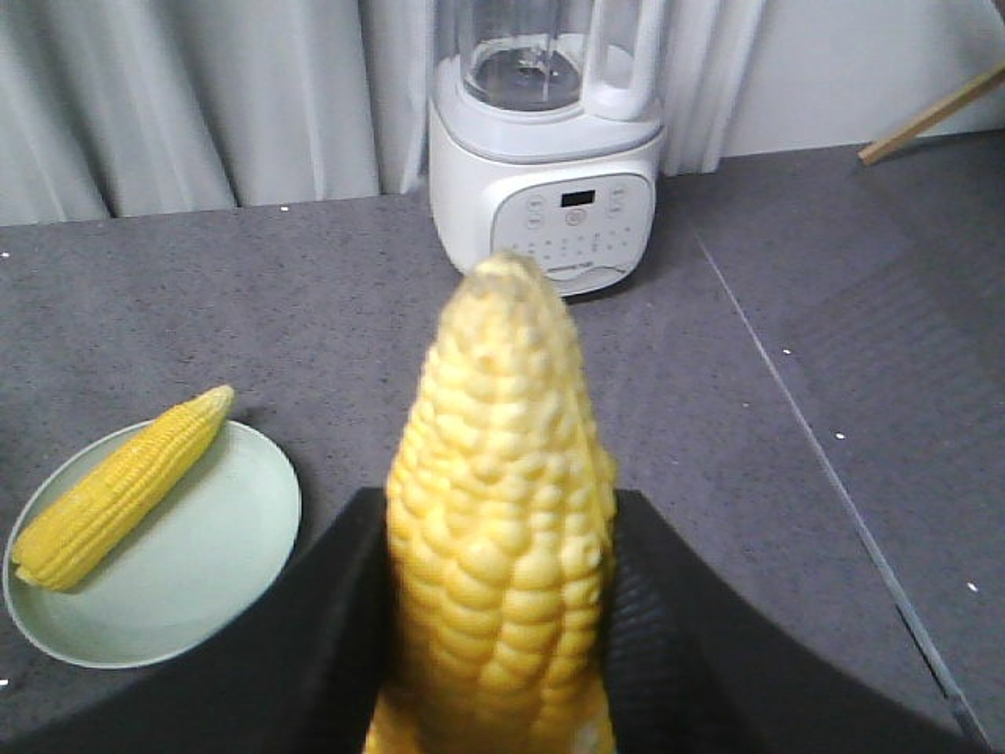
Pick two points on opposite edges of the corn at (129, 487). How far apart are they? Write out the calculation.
Actual span ≈ 4.7 cm
Opposite edges: (102, 460), (150, 508)
Span in pixels = sqrt((150 - 102)^2 + (508 - 460)^2) = 68 px
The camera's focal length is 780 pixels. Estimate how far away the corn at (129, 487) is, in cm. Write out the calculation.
Depth = focal length * actual span / span in pixels = 780 * 4.7 / 68 = 53.9 cm
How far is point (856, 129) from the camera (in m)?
0.922
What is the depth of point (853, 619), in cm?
54.3
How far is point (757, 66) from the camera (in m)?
0.847
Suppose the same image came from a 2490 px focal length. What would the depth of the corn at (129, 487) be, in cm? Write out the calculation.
Depth = focal length * actual span / span in pixels = 2490 * 4.7 / 68 = 172.1 cm
